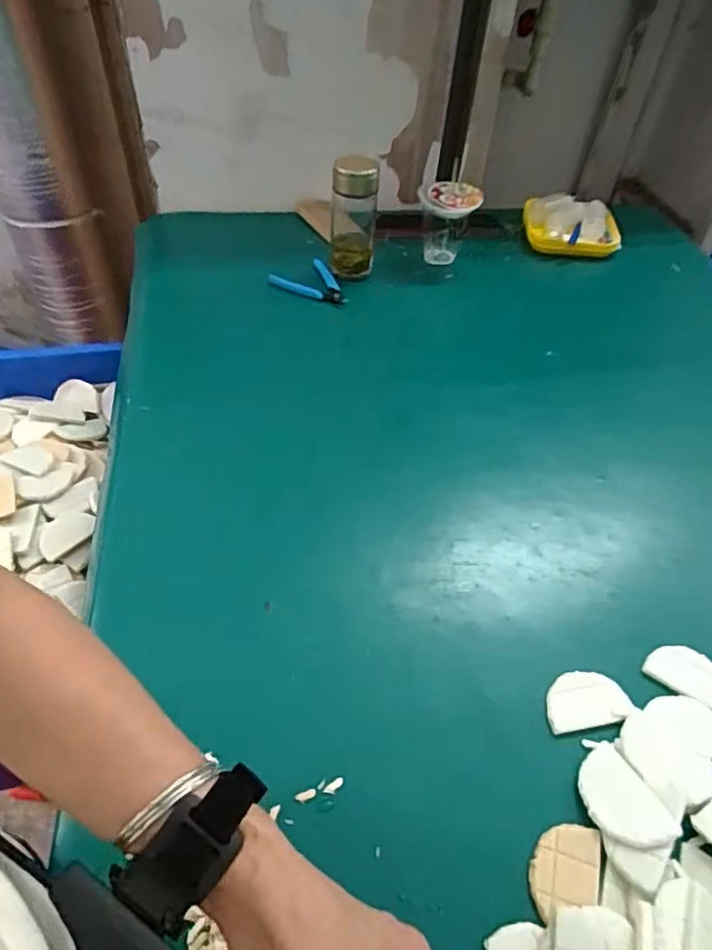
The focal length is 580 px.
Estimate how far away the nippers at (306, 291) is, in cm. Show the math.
Edge pixels: (268, 276), (344, 298)
Actual size ~ 11.9 cm
Apparent size = sqrt((344 - 268)**2 + (298 - 276)**2) = 79 px
Depth = focal length * actual size / apparent size = 580 * 11.9 / 79 = 87.4 cm
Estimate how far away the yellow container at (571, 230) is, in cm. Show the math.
Edge pixels: (522, 223), (619, 229)
Actual size ~ 16.6 cm
Apparent size = sqrt((619 - 522)**2 + (229 - 223)**2) = 97 px
Depth = focal length * actual size / apparent size = 580 * 16.6 / 97 = 99.3 cm
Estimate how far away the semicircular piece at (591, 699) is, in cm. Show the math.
Edge pixels: (546, 710), (638, 710)
Actual size ~ 7.4 cm
Apparent size = 638 - 546 = 92 px
Depth = focal length * actual size / apparent size = 580 * 7.4 / 92 = 46.7 cm
